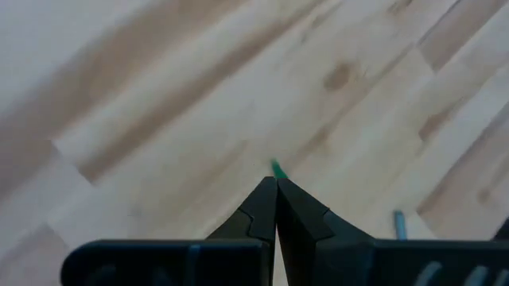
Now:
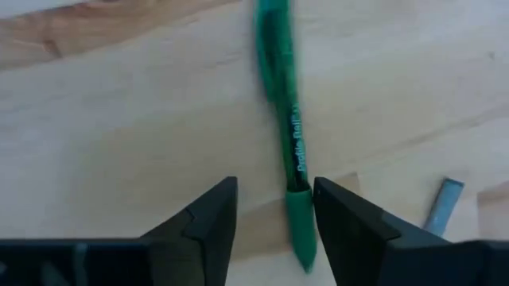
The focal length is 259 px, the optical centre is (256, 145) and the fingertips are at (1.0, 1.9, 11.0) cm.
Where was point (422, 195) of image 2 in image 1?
[387, 223]
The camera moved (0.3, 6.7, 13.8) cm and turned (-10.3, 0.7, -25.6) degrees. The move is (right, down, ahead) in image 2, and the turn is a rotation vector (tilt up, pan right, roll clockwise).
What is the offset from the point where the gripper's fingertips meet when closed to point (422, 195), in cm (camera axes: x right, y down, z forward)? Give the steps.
Same point in image 1: (387, 223)
Lens distortion: small
Without the rotation = (387, 223) rotated by (10.3, -0.7, 25.6) degrees = (342, 220)
Parallax in x = 342 - 422 = -80 px
Pixels from centre = 342 - 256 = 86 px
Depth = (focal length * move right - pixels from centre * move ahead) / parallax = (259 * 0.3 - 86 * 13.8) / (-80) = (77.7 - 1186.8) / (-80) = -1109.1 / (-80) = 13.9 cm
Right of the camera ≈ 9.1 cm
Down from the camera ≈ 2.8 cm
Offset = (right, down, depth) - fingertips = (9.1, 2.8, 13.9) - (1.0, 1.9, 11.0) = (8.1, 0.9, 2.9) cm
Is that point where the fingertips would close? no
